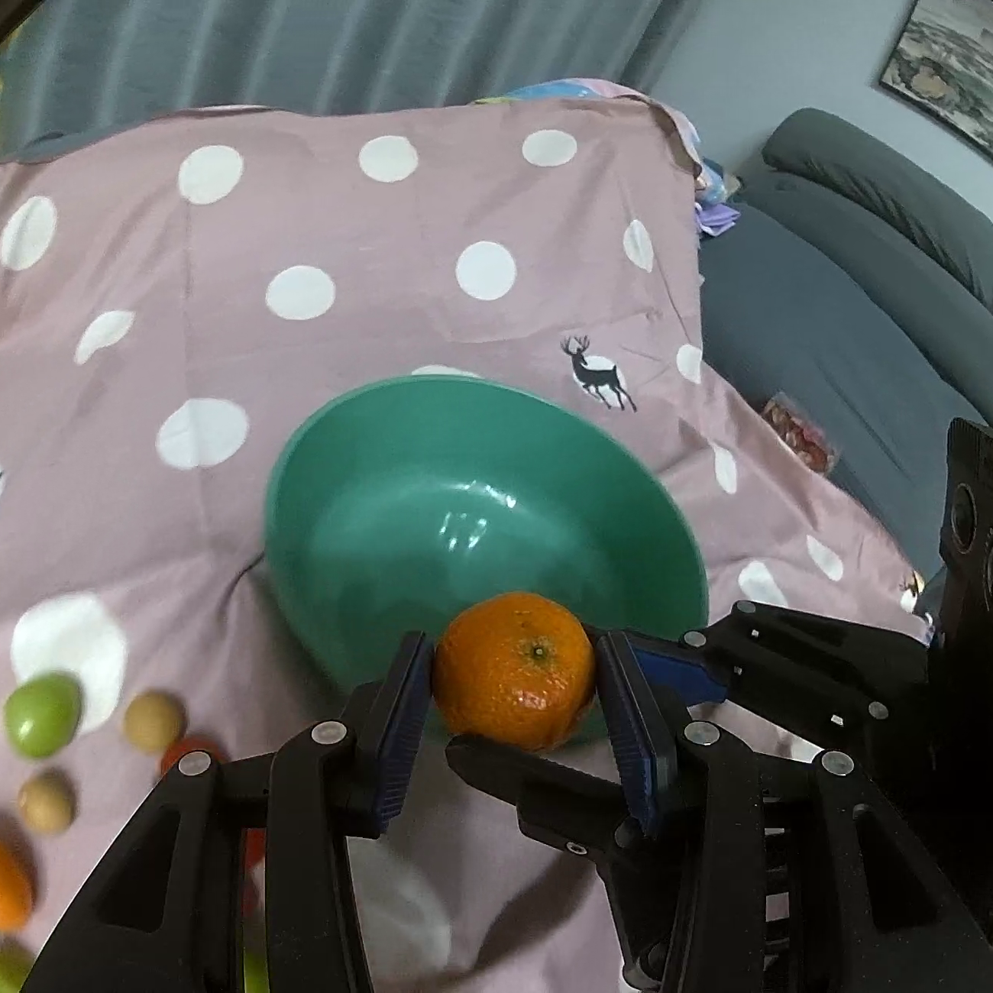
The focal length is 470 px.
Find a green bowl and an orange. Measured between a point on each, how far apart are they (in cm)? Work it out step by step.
Green bowl: pixel (422, 498), depth: about 28.1 cm
Orange: pixel (515, 660), depth: about 10.5 cm
Gap across the image: about 7.3 cm
Depth gap = 28.1 - 10.5 = 17.6 cm
Total distance = sqrt(gap across the image^2 + depth gap^2) = sqrt(7.3^2 + 17.6^2) = 19.1 cm
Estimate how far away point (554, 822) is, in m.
0.084
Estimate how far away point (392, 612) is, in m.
0.235
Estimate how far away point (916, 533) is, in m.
0.482
